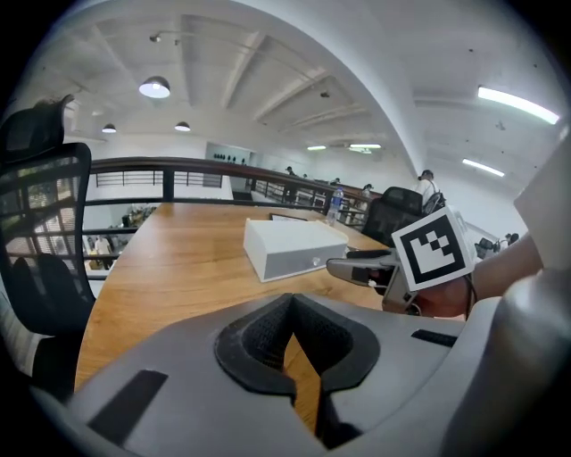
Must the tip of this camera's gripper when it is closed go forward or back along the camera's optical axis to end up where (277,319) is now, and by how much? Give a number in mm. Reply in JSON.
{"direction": "back", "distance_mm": 26}

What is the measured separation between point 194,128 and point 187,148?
0.83 m

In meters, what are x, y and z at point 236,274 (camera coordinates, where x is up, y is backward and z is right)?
(-0.093, -0.248, -0.102)

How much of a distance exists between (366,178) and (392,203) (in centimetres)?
472.0

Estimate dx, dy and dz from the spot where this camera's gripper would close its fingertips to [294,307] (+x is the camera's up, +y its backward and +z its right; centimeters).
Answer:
(-1.1, 1.2, -0.3)

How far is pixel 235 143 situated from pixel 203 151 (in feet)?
4.45

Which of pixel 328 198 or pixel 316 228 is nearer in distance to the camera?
pixel 316 228

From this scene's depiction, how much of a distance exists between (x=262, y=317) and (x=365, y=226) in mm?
1275

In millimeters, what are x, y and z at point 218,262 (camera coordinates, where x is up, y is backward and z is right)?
(-75, -263, -149)

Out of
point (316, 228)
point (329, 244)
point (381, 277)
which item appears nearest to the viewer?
point (381, 277)

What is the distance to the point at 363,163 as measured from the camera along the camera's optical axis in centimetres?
471.1

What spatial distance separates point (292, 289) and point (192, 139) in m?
6.41

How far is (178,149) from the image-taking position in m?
3.93

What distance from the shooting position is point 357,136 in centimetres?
400.0

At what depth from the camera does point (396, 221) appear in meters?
0.90

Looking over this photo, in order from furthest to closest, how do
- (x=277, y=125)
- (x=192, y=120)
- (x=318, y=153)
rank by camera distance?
(x=318, y=153)
(x=277, y=125)
(x=192, y=120)

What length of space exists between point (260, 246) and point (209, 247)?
157mm

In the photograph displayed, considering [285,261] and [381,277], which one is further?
[285,261]

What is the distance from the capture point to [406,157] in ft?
7.26

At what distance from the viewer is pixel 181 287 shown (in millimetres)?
177

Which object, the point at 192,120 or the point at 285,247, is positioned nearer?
the point at 285,247

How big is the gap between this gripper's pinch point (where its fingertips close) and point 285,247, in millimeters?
138

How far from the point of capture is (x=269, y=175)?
0.86 metres

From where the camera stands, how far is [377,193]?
14.722ft

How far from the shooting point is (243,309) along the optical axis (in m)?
0.08

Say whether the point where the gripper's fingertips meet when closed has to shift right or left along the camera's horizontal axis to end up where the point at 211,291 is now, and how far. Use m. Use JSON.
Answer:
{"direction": "left", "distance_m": 0.135}

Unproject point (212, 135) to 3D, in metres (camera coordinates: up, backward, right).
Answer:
(3.644, -4.306, -2.990)
